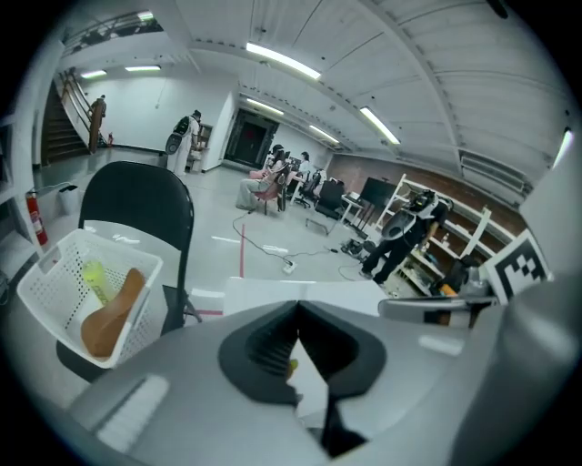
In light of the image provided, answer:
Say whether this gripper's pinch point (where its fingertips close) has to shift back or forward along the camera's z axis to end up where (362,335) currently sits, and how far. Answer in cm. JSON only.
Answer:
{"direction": "back", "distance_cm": 5.0}

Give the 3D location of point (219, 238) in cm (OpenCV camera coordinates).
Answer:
(-80.5, 5.2, 134.0)

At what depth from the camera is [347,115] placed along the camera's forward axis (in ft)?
9.366

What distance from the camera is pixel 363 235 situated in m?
3.735

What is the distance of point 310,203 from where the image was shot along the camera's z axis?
4.566 metres

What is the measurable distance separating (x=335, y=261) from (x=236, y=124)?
5.876 metres

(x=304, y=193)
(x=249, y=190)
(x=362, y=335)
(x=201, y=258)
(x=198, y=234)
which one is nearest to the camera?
(x=362, y=335)

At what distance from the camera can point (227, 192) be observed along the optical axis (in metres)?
2.604

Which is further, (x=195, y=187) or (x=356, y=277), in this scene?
(x=195, y=187)

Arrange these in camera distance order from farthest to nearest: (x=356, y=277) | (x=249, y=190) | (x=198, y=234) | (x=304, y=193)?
(x=304, y=193), (x=249, y=190), (x=356, y=277), (x=198, y=234)

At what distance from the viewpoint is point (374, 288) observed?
85.8 centimetres

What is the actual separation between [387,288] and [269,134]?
19.668 ft

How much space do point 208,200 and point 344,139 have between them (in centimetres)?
512.1

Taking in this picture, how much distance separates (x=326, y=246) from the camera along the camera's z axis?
2.256 m

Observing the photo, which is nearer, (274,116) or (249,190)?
(249,190)

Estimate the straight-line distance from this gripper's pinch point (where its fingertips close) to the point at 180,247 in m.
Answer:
0.362

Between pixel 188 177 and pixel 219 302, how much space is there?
3.051 metres

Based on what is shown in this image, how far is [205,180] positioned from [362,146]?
18.086 feet

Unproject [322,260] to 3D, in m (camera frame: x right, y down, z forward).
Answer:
(0.353, 0.368, 1.782)

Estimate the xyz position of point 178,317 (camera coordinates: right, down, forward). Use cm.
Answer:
(-33.9, 24.4, 28.7)

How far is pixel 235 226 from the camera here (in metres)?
1.672

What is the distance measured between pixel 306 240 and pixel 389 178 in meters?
3.562

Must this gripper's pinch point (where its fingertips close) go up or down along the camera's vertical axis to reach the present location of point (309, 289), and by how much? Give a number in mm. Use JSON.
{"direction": "down", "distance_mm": 220}

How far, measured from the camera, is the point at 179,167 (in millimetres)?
2309

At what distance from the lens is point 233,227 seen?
161.7 centimetres

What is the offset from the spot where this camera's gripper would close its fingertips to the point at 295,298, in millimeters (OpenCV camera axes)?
(-11, 227, 440)

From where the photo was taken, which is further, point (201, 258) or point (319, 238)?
point (319, 238)
